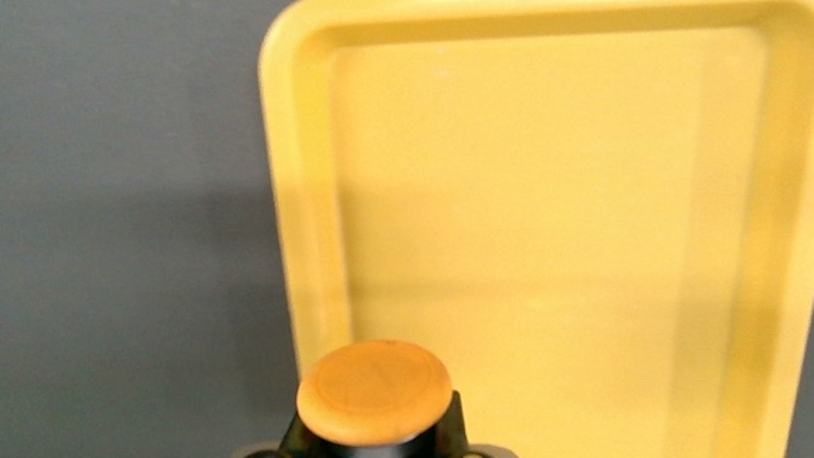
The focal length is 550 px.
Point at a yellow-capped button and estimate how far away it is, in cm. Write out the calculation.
Location: (375, 394)
Edges: (296, 401), (451, 387)
Size in the image = √((451 - 296)² + (401 - 387)²) = 156 px
Actual size ≈ 3.9 cm
Depth = focal length · actual size / size in the image = 550 · 3.9 / 156 = 13.8 cm
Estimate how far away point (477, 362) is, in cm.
32.4
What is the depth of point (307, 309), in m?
0.289
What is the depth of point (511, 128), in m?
0.281
